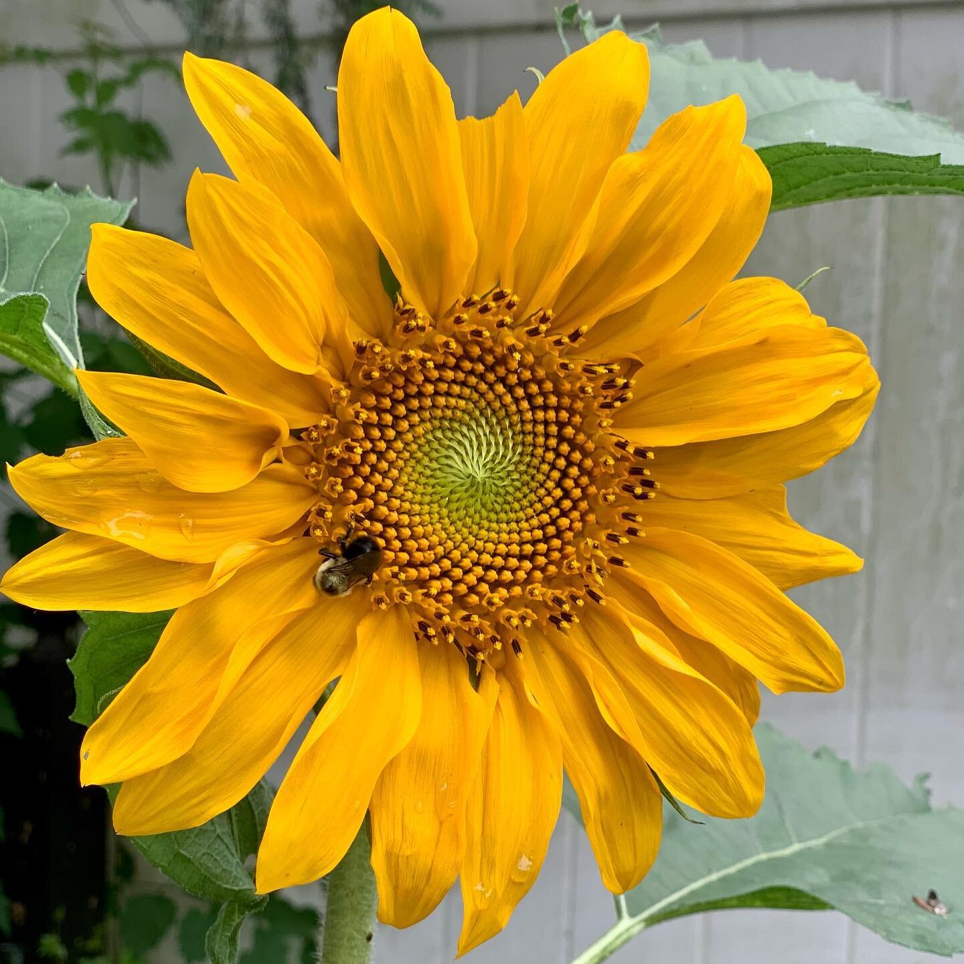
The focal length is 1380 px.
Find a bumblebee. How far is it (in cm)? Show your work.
Position in the image: (348, 565)
Edges: (317, 589), (377, 543)
Apparent size = √((377 - 317)² + (589 - 543)²) = 76 px
True size ≈ 1.6 cm
Depth = focal length × true size / apparent size = 1380 × 1.6 / 76 = 29.1 cm
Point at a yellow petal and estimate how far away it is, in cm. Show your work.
Position in the image: (405, 157)
Edges: (373, 13), (440, 313)
Apparent size = √((440 - 373)² + (313 - 13)²) = 307 px
True size ≈ 5.9 cm
Depth = focal length × true size / apparent size = 1380 × 5.9 / 307 = 26.5 cm
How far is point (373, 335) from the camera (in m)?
0.30
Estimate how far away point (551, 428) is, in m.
0.32
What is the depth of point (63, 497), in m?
0.25
